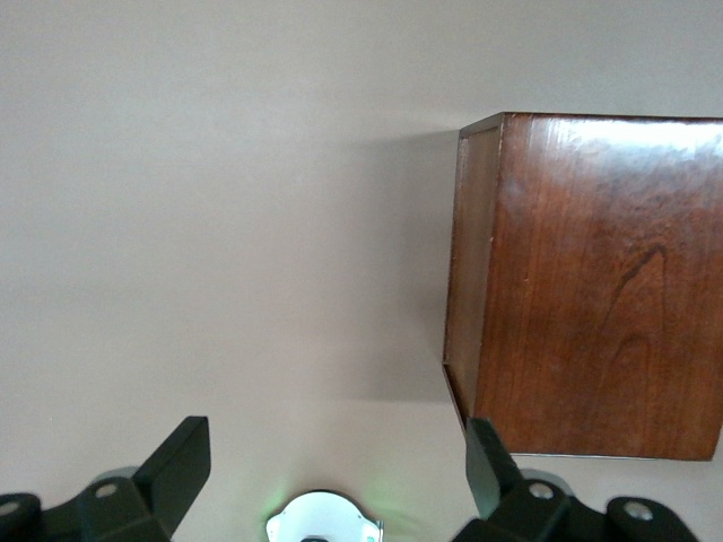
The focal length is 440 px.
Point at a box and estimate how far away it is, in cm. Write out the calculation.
Position in the image: (594, 281)
Endpoints: (580, 453), (591, 115)
Span in the image = √((591 - 580)² + (453 - 115)²) = 338 px
Actual span ≈ 33.8 cm
Depth = focal length × actual span / span in the image = 440 × 33.8 / 338 = 44.0 cm
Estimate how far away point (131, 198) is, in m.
0.620
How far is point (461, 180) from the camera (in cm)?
57.3
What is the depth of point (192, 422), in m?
0.142
